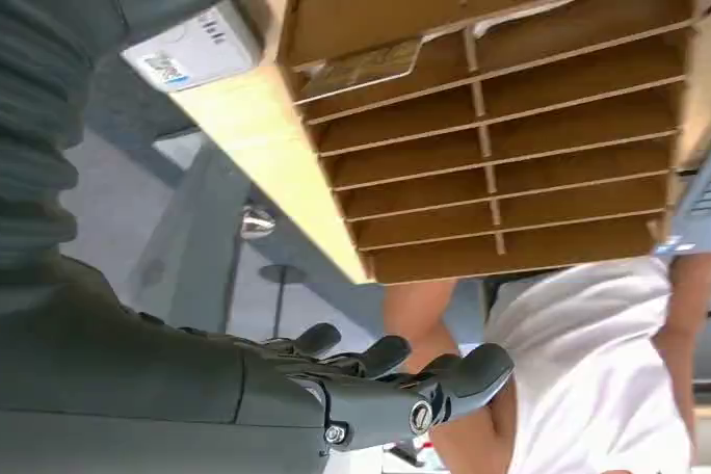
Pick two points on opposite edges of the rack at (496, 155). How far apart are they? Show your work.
Real size ≈ 21.7 cm
Edges: (312, 141), (675, 141)
Apparent size = 675 − 312 = 363 px
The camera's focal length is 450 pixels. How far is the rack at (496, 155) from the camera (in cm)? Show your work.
Distance from the camera = focal length × real size ÷ apparent size = 450 × 21.7 ÷ 363 = 26.9 cm
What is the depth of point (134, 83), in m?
1.28
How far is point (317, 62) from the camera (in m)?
0.25
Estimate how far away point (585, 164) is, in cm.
27.8
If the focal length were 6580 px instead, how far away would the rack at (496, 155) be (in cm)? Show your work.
Distance from the camera = focal length × real size ÷ apparent size = 6580 × 21.7 ÷ 363 = 393.3 cm
